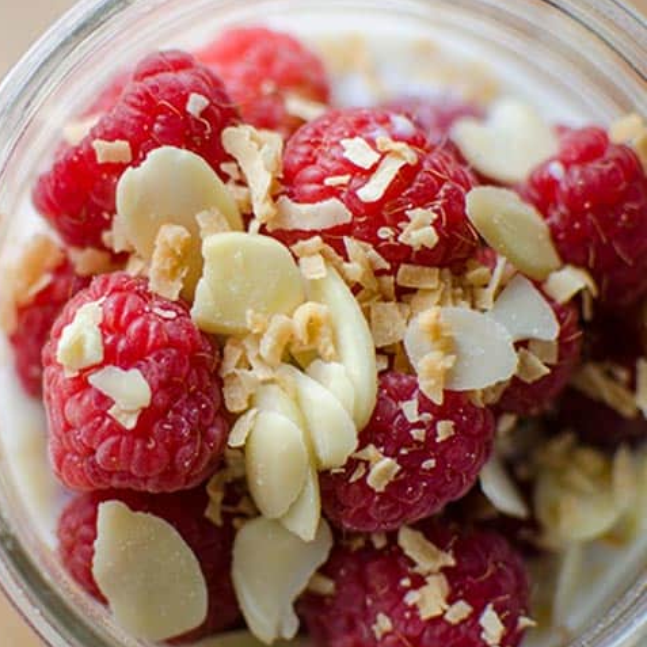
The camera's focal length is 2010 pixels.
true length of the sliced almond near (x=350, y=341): 1.5cm
